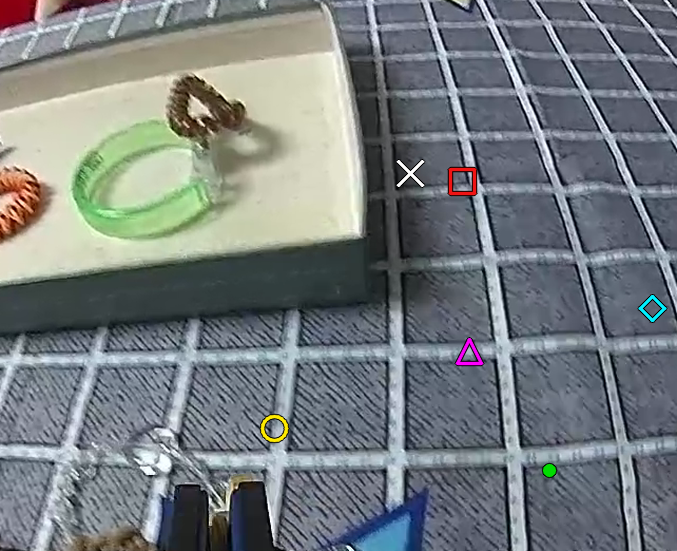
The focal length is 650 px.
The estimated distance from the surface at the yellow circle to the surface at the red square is 14.7 cm.
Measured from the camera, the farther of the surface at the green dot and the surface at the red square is the surface at the red square.
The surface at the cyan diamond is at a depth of 23.8 cm.
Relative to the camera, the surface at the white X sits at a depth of 30.2 cm.
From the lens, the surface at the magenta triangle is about 23.3 cm away.
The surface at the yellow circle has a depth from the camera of 21.7 cm.
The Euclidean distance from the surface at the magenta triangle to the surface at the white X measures 10.3 cm.
